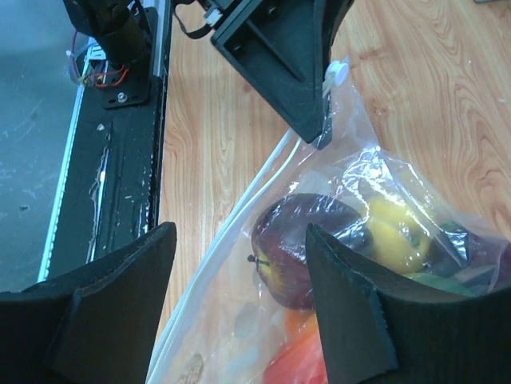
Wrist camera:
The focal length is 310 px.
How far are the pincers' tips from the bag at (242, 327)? approximately 191 millimeters
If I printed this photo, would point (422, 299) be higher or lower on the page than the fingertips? lower
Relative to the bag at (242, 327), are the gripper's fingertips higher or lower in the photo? higher
